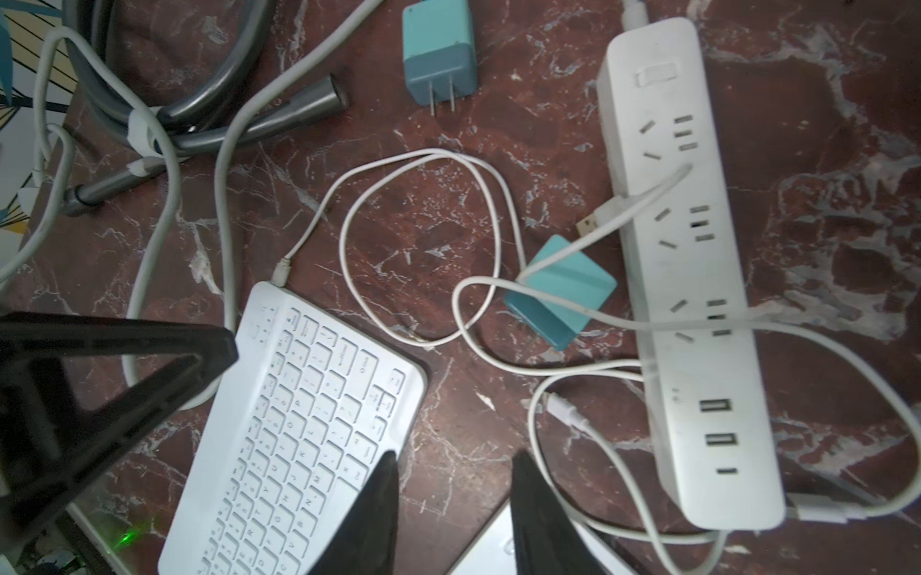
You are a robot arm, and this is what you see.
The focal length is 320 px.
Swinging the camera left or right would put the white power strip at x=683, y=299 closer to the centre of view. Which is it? Right.
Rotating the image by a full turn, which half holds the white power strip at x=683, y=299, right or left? Right.
